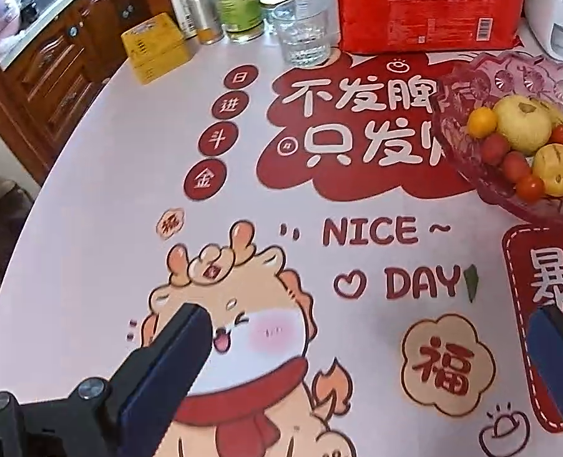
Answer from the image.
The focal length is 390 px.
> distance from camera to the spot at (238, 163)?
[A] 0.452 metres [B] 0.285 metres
[A]
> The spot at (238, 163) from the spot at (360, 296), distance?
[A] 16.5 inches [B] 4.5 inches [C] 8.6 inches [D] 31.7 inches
[C]
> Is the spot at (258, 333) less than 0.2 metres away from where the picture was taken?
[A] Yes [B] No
[B]
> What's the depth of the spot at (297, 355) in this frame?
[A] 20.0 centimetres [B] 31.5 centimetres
[B]
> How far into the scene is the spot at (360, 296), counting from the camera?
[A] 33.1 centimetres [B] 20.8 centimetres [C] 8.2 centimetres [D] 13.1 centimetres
[A]
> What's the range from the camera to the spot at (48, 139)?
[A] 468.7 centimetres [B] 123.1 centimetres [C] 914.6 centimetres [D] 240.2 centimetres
[B]
